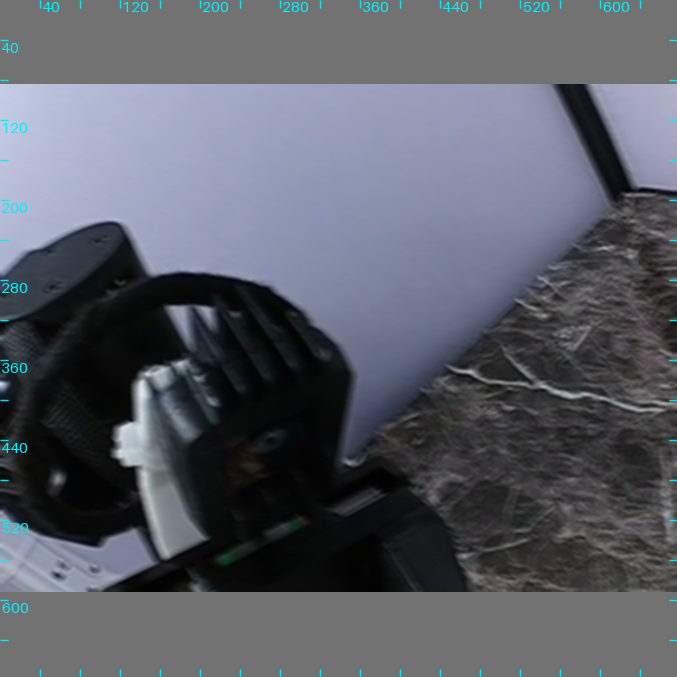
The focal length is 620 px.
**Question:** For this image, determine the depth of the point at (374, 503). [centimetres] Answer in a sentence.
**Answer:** The range from the camera to the point at (374, 503) is 17.3 cm.

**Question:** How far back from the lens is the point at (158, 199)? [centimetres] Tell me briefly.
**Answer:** The camera depth at the point at (158, 199) is 59.6 cm.

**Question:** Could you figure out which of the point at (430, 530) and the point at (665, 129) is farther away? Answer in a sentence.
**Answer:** Of the point at (430, 530) and the point at (665, 129), the one farther from the camera is the point at (665, 129).

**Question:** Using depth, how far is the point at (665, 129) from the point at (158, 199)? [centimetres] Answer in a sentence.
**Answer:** The straight-line distance between the point at (665, 129) and the point at (158, 199) is 59.7 cm.

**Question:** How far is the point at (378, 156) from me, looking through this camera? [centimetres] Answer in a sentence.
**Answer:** From the lens, the point at (378, 156) is about 67.0 cm away.

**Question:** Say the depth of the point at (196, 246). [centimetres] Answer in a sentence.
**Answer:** In this image, the depth of the point at (196, 246) is roughly 62.2 cm.

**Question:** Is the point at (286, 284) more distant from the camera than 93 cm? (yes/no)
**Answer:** no

